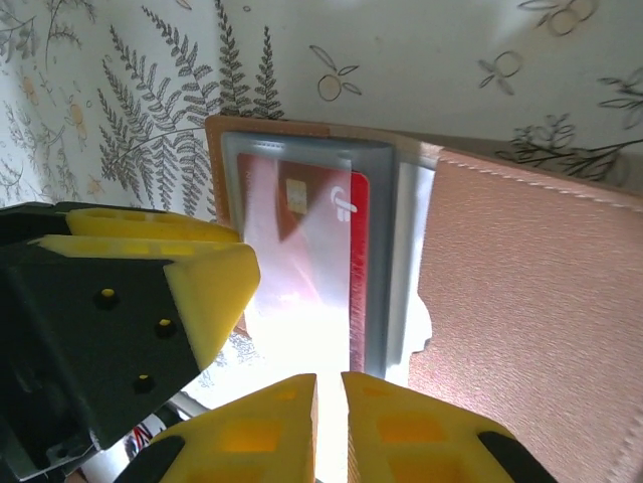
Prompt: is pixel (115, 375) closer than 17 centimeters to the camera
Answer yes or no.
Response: yes

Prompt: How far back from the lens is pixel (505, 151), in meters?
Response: 0.100

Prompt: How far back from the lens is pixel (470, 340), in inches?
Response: 4.6

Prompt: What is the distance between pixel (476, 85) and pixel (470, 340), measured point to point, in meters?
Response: 0.071

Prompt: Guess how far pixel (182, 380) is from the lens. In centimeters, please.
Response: 11.4

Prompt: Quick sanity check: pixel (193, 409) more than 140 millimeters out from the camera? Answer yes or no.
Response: yes

